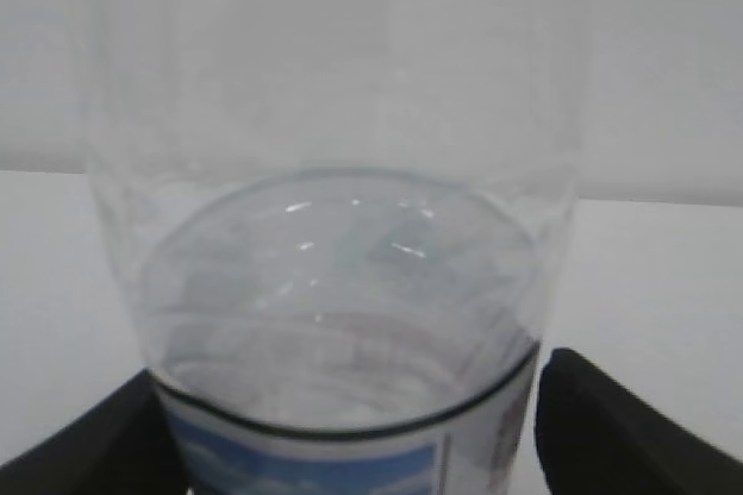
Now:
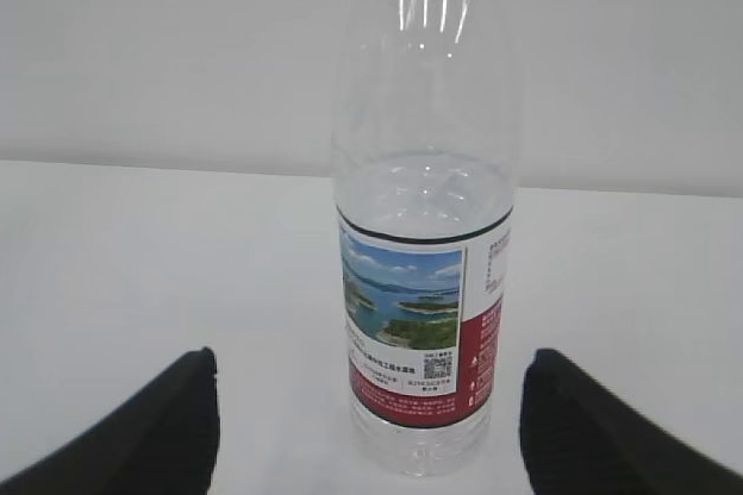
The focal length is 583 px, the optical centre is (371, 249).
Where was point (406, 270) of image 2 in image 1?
[296, 490]
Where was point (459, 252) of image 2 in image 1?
[429, 449]
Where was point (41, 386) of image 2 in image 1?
out of view
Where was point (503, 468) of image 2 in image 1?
out of view
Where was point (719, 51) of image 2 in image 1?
out of view
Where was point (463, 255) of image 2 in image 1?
[440, 451]
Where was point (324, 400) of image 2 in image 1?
out of view
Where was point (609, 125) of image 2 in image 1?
[608, 114]
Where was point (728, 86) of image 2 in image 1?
out of view
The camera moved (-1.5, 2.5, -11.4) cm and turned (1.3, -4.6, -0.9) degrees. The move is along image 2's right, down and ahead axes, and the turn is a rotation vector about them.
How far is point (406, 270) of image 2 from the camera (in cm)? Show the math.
In image 1: (296, 490)
Lens distortion: small
Without the rotation = (296, 490) rotated by (-1.3, 4.6, 0.9) degrees = (339, 503)
Parallax in y = 503 - 270 = 233 px
Pixels from centre = 503 - 249 = 254 px
Depth = (focal length · move down - pixels from centre · move ahead) / parallax = (583 · 2.5 - 254 · (-11.4)) / 233 = (1457.5 - (-2895.6)) / 233 = 4353.1 / 233 = 18.7 cm
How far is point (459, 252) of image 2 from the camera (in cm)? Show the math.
In image 1: (429, 449)
Lens distortion: small
Without the rotation = (429, 449) rotated by (-1.3, 4.6, 0.9) degrees = (474, 468)
Parallax in y = 468 - 252 = 216 px
Pixels from centre = 468 - 249 = 219 px
Depth = (focal length · move down - pixels from centre · move ahead) / parallax = (583 · 2.5 - 219 · (-11.4)) / 216 = (1457.5 - (-2496.6)) / 216 = 3954.1 / 216 = 18.3 cm
